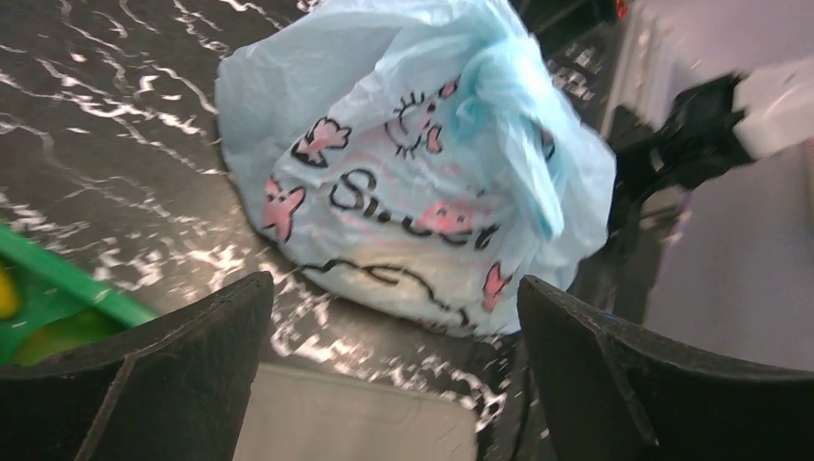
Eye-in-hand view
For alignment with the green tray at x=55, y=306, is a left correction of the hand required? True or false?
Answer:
true
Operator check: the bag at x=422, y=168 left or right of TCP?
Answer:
right
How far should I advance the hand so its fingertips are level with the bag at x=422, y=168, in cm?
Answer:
12.3 centimetres
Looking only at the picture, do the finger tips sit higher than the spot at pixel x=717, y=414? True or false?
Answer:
true
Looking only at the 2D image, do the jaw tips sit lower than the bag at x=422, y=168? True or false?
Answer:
true
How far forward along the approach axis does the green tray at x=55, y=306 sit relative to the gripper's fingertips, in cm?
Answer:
5.2 centimetres
